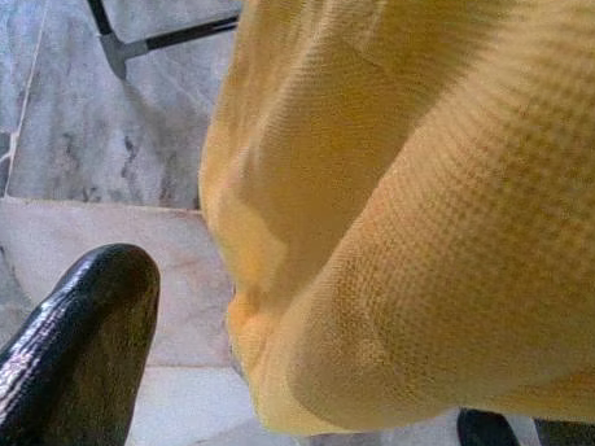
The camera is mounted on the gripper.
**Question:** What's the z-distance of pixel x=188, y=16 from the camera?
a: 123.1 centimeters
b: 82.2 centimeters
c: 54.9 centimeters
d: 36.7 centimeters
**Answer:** b

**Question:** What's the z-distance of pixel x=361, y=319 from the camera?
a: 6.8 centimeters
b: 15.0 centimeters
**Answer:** a

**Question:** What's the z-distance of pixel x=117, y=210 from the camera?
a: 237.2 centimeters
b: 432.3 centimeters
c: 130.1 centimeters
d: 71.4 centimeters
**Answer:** d

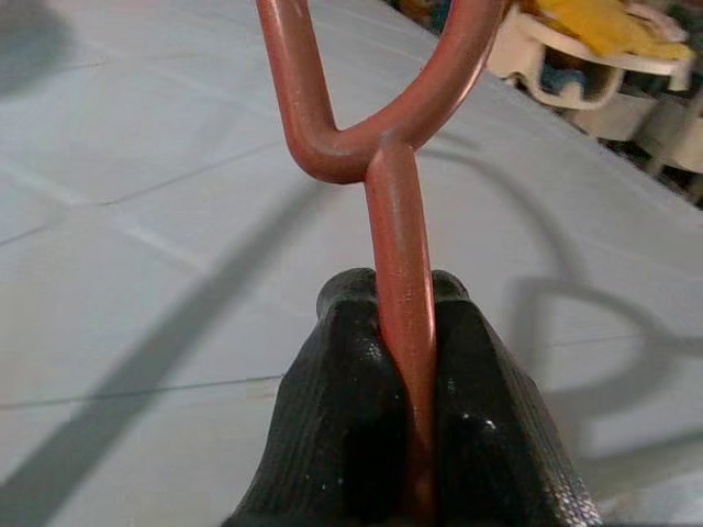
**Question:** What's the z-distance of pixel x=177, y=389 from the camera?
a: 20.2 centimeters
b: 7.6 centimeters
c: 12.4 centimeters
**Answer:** c

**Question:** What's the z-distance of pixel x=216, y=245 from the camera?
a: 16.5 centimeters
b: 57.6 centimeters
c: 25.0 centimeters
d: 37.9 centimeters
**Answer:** a

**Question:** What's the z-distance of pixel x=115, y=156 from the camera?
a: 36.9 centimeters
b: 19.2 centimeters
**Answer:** b

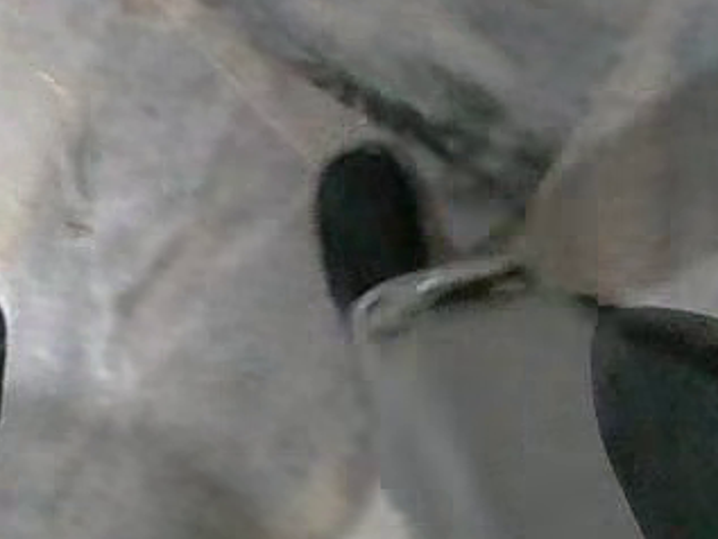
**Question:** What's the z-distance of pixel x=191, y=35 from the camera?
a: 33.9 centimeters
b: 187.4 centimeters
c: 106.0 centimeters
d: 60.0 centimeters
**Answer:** d

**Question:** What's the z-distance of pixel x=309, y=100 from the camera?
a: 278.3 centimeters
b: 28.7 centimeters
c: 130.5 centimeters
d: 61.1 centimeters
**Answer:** d

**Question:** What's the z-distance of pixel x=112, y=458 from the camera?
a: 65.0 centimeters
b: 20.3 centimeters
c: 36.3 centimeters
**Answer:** a

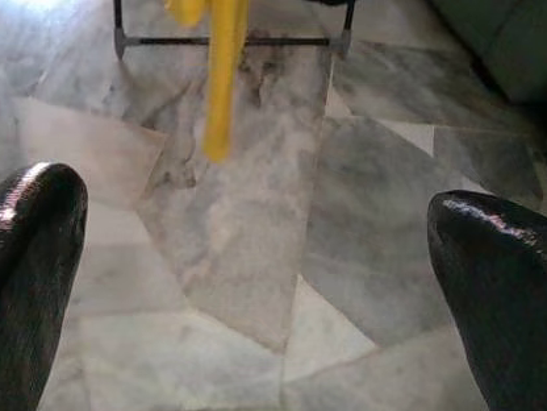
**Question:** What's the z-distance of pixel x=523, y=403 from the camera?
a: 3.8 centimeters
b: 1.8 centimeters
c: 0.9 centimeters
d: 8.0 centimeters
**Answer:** d

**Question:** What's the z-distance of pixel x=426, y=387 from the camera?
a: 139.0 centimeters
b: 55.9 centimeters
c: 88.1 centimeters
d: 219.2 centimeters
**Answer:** c

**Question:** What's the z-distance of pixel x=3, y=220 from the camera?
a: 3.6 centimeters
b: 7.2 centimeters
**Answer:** b

